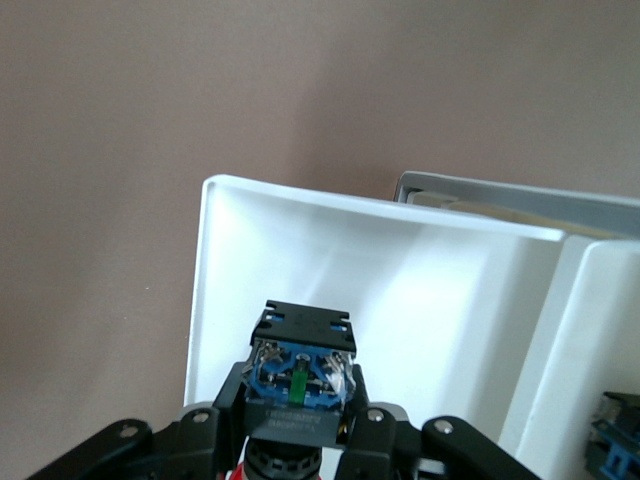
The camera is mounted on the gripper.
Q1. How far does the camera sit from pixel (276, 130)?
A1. About 33.7 cm

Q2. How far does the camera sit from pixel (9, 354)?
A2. About 35.3 cm

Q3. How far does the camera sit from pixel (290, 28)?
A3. About 31.7 cm

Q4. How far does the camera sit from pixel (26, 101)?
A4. About 30.2 cm

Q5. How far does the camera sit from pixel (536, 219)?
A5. About 18.7 cm

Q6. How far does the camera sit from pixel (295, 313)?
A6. About 15.3 cm

